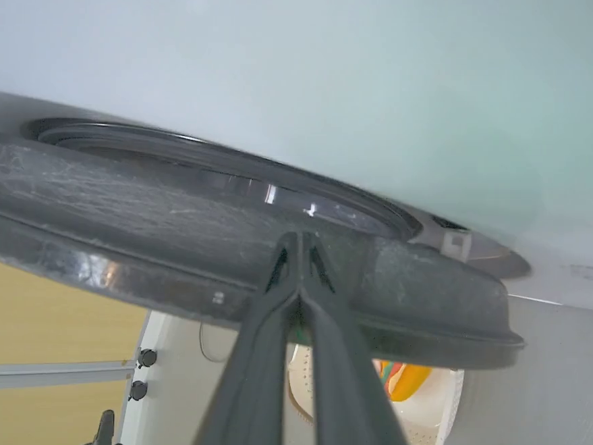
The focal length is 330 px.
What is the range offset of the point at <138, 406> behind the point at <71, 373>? Around 20.0 cm.
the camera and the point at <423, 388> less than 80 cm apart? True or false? True.
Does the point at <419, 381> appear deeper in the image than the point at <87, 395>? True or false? False.
